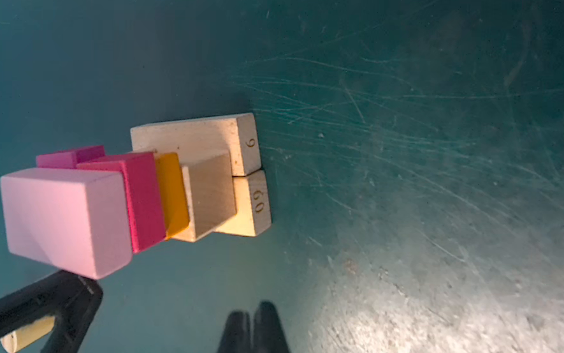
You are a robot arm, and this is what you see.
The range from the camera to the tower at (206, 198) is 7 inches.
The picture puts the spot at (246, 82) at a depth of 8 inches.
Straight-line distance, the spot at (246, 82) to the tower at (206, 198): 2 inches.
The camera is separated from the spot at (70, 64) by 11 inches.
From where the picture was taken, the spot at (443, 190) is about 7 inches away.
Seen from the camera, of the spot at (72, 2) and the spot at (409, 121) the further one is the spot at (72, 2).
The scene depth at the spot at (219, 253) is 9 inches.
